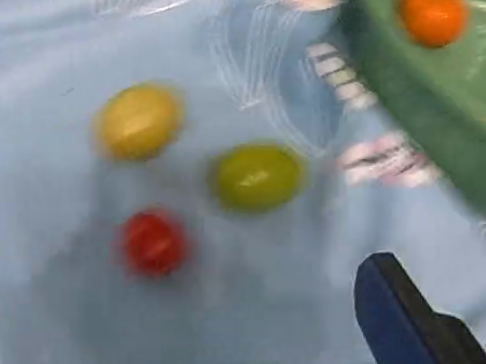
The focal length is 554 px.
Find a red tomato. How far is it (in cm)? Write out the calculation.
Pixel: (153, 242)
Edges: (144, 210), (163, 276)
Span in pixels = √((163 - 144)² + (276 - 210)²) = 69 px
Actual span ≈ 2.9 cm
Depth = focal length × actual span / span in pixels = 554 × 2.9 / 69 = 23.3 cm
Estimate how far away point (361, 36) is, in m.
0.259
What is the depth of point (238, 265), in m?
0.238
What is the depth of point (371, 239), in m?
0.229
